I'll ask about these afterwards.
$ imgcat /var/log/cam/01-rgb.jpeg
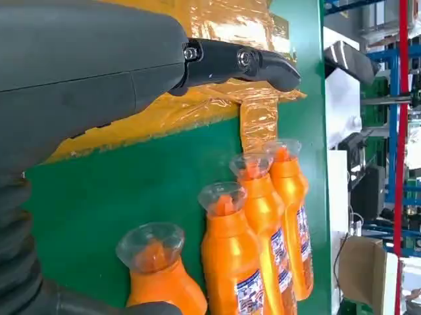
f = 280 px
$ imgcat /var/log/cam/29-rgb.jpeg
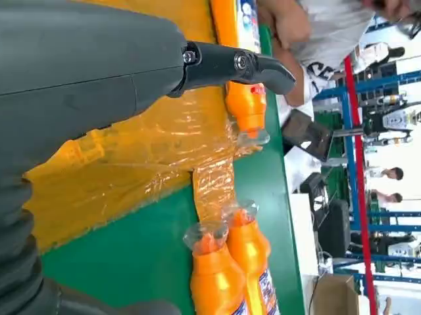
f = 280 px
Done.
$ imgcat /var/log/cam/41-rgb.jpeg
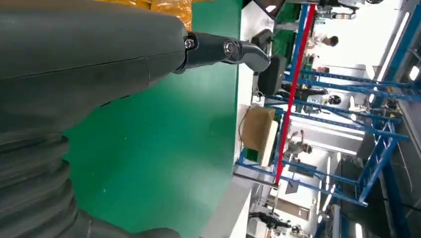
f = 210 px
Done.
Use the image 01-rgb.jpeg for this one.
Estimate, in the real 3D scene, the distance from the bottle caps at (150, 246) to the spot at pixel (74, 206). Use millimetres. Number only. 75
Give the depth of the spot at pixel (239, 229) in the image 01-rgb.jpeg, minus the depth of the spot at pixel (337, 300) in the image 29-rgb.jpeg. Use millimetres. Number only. -519
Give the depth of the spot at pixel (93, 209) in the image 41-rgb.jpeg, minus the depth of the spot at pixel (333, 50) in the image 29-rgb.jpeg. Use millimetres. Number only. -435
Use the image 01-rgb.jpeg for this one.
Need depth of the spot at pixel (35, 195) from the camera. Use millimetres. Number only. 216
